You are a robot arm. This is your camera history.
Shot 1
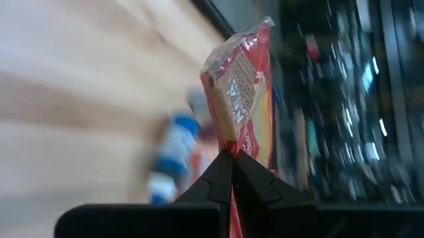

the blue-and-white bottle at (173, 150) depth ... 0.232 m
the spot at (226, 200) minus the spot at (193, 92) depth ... -0.263 m
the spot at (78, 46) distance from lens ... 0.177 m
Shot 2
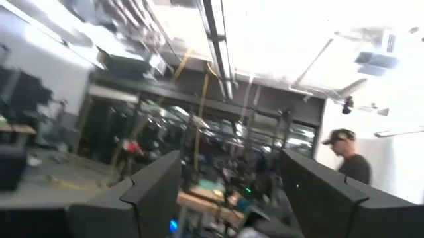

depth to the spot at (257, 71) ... 4.304 m
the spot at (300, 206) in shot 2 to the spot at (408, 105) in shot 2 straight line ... 4.362 m
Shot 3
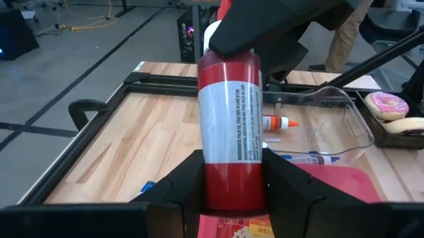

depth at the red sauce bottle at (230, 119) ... 0.096 m
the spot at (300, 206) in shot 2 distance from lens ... 0.086 m
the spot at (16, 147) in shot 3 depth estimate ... 1.672 m
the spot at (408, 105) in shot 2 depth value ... 3.269 m
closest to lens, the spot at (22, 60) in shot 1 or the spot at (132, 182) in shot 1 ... the spot at (22, 60) in shot 1
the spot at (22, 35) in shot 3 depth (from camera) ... 2.978 m
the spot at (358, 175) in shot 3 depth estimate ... 0.328 m
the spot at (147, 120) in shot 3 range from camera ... 0.529 m
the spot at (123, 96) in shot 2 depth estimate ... 5.327 m
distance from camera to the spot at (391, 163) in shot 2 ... 3.643 m
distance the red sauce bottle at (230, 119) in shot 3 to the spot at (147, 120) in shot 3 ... 0.465 m
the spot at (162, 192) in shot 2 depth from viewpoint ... 0.076 m
